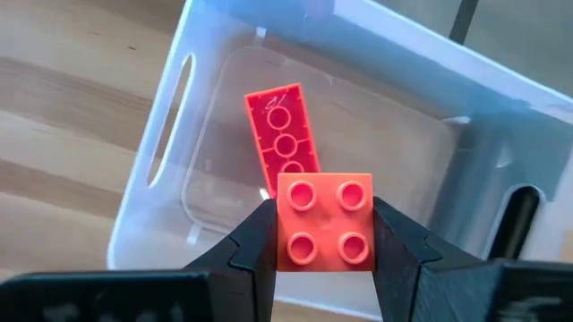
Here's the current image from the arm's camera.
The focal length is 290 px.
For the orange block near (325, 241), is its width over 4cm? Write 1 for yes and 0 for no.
0
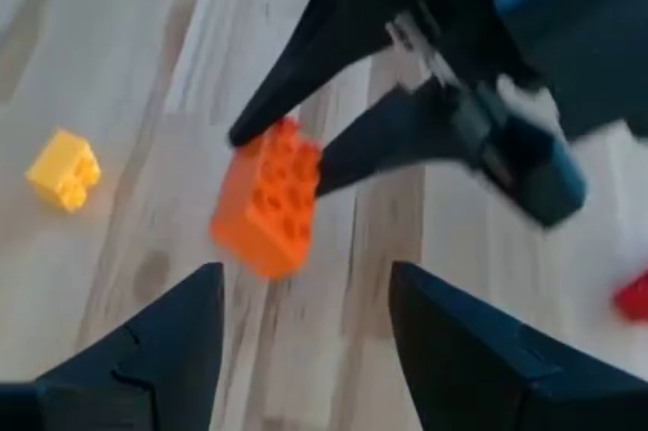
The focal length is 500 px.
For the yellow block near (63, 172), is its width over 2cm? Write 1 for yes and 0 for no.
1
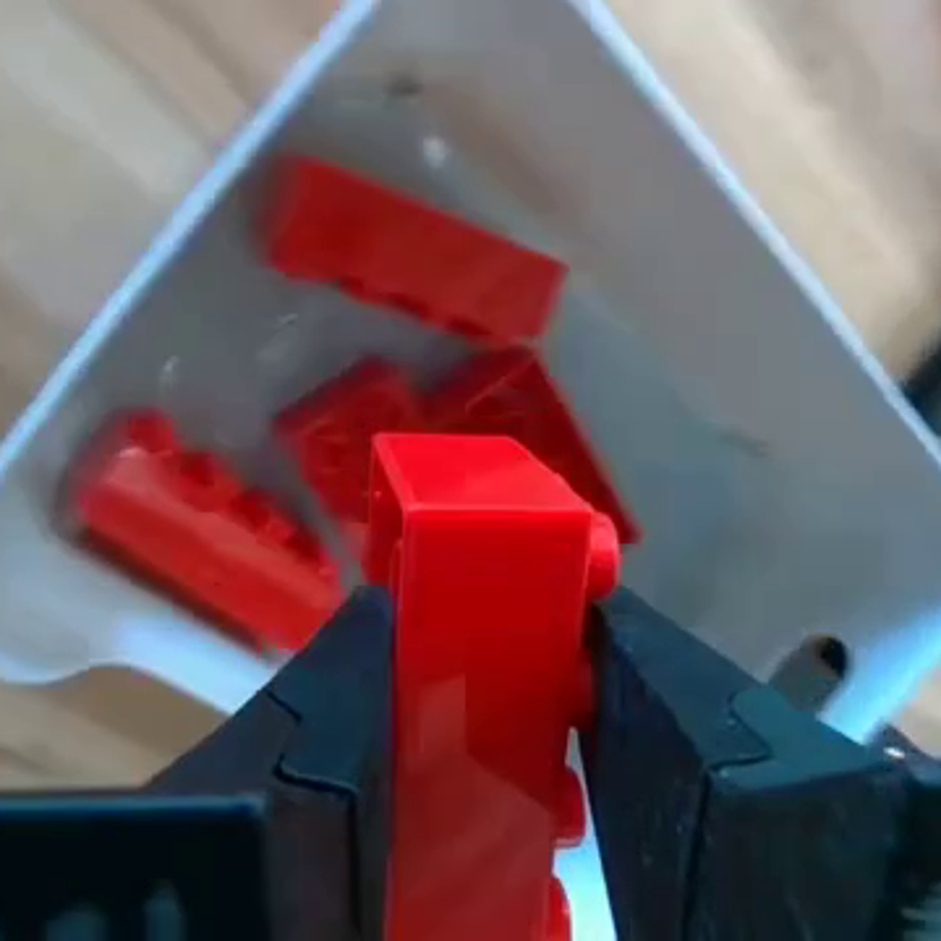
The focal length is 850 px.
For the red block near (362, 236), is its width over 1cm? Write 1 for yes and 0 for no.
1
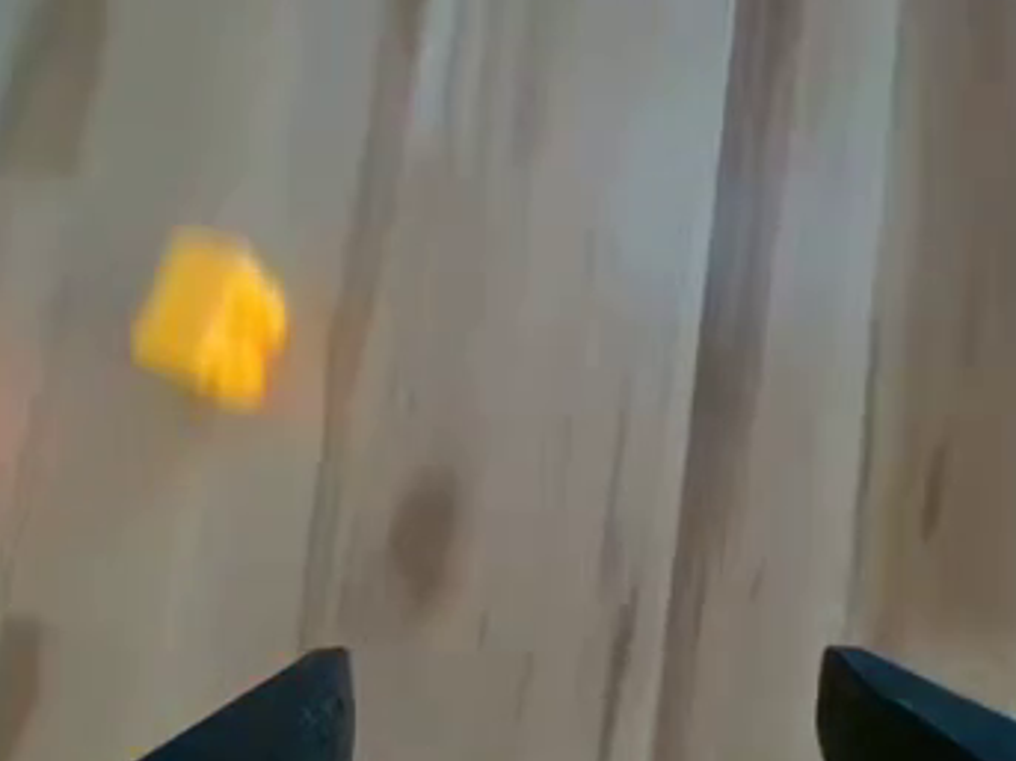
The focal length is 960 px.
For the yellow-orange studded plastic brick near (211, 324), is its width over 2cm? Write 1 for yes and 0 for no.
1
